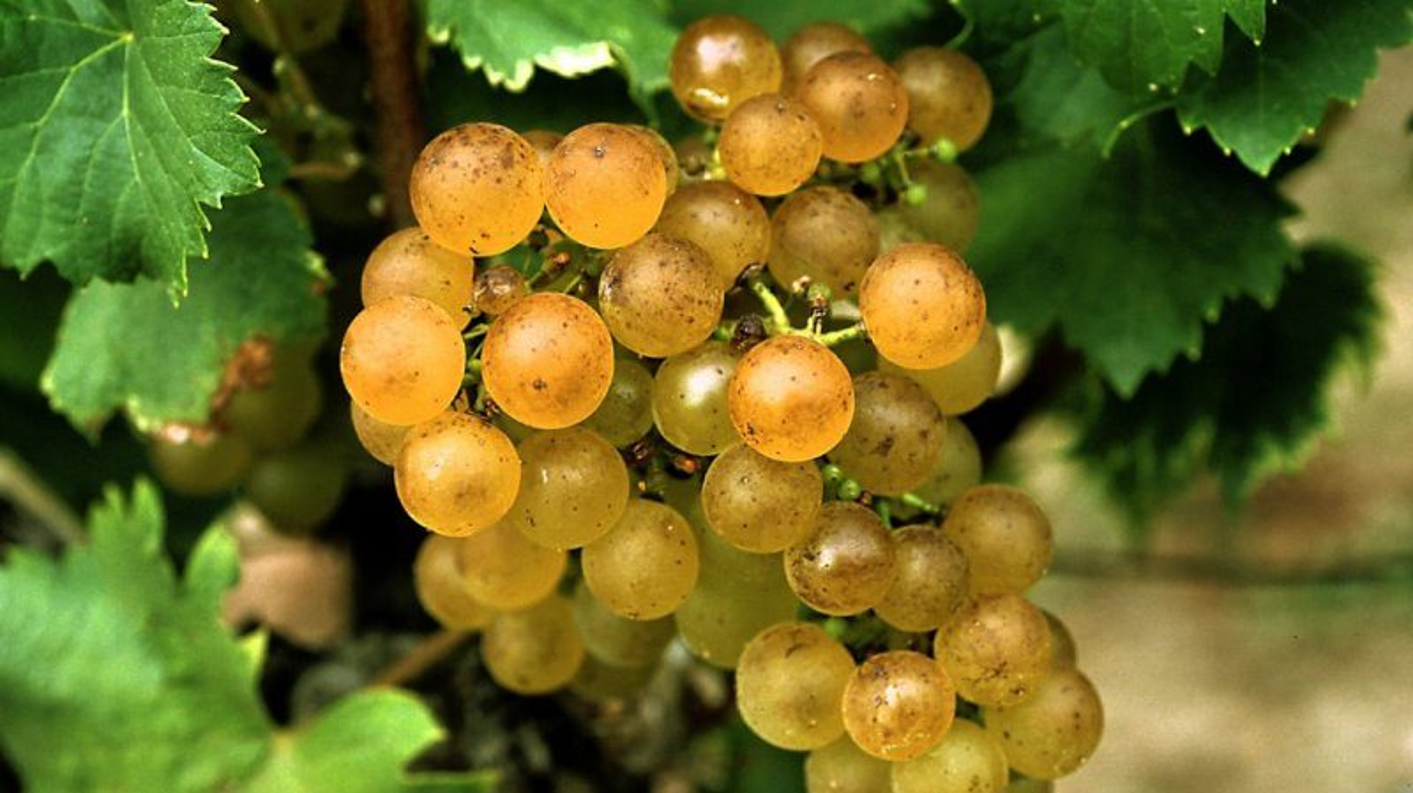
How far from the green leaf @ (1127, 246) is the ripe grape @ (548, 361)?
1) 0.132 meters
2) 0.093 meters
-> 1
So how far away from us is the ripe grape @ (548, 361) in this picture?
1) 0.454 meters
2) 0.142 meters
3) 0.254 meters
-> 3
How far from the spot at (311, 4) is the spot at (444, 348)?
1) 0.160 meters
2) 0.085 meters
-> 2
